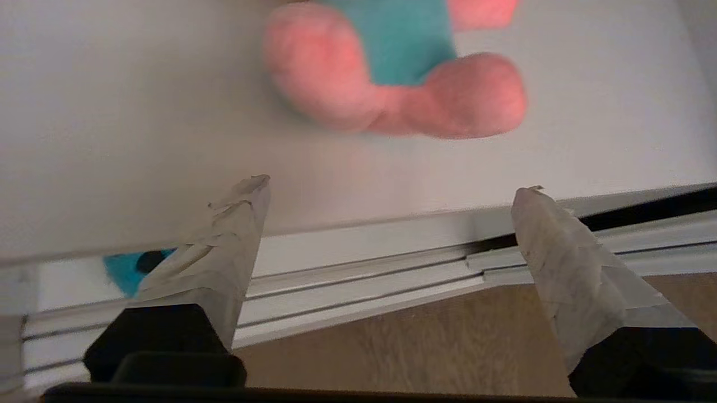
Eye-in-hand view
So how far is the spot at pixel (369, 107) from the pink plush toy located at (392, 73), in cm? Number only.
1.9
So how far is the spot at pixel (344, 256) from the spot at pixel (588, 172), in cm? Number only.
47.1
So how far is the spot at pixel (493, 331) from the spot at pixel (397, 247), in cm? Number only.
35.3
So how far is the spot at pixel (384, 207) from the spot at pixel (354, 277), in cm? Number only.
50.3
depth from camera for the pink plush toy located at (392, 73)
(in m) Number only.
0.170
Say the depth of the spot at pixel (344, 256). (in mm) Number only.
695
